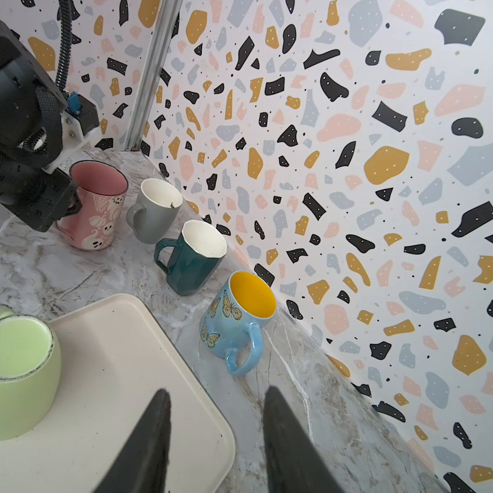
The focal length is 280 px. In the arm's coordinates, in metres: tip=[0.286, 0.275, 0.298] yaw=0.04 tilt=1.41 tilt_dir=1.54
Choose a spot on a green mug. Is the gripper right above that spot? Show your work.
Green mug: at (8, 371)
Spot straight below the gripper: below the image
Offset right in the image ≈ -0.102 m
Offset up in the image ≈ 0.078 m
Image right, in the arm's axes = (cos(yaw), sin(yaw)) = (cos(0.04), sin(0.04)) = (0.999, 0.040)
Image up, in the arm's axes = (-sin(yaw), cos(yaw)) = (-0.040, 0.999)
Move = offset right * image right + offset up * image up = -0.102 * (0.999, 0.040) + 0.078 * (-0.040, 0.999) = (-0.105, 0.074) m
New position = tip + move = (0.286, 0.275) + (-0.105, 0.074) = (0.181, 0.349) m
Length of the move = sqrt((-0.105)^2 + 0.074^2) = 0.128 m
Lined up (within 0.02 m)? 0.128 >= 0.02, so no
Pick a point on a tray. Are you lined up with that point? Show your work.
Tray: at (107, 349)
Spot straight below the gripper: below the image
Offset right in the image ≈ -0.031 m
Offset up in the image ≈ 0.176 m
Image right, in the arm's axes = (cos(yaw), sin(yaw)) = (cos(0.04), sin(0.04)) = (0.999, 0.040)
Image up, in the arm's axes = (-sin(yaw), cos(yaw)) = (-0.040, 0.999)
Move = offset right * image right + offset up * image up = -0.031 * (0.999, 0.040) + 0.176 * (-0.040, 0.999) = (-0.038, 0.175) m
New position = tip + move = (0.286, 0.275) + (-0.038, 0.175) = (0.248, 0.450) m
Length of the move = sqrt((-0.038)^2 + 0.175^2) = 0.179 m
Lined up (within 0.02 m)? 0.179 >= 0.02, so no
